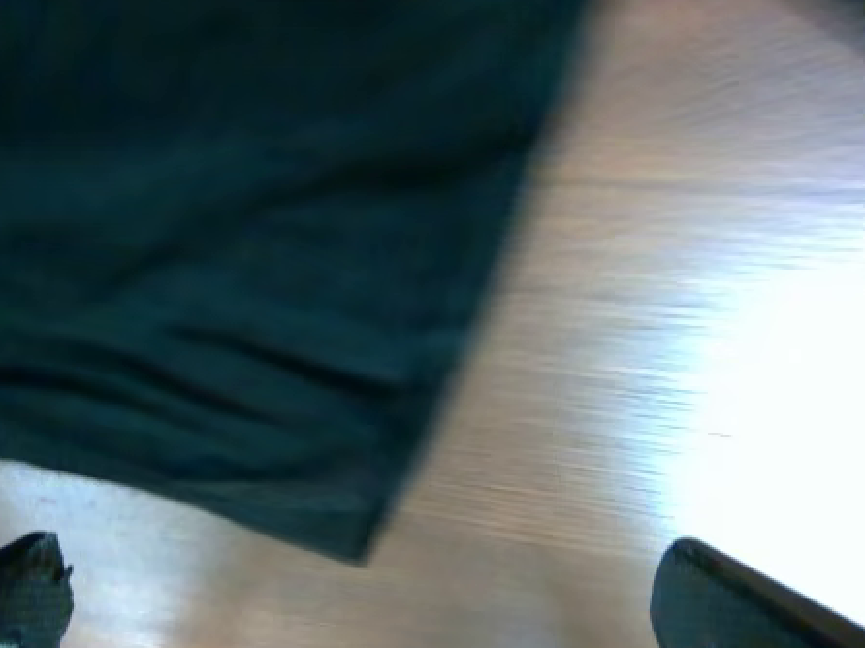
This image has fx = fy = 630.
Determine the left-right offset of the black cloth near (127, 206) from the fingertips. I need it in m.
left: 0.07 m
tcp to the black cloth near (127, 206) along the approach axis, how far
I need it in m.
0.10 m
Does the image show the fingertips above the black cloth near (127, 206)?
no
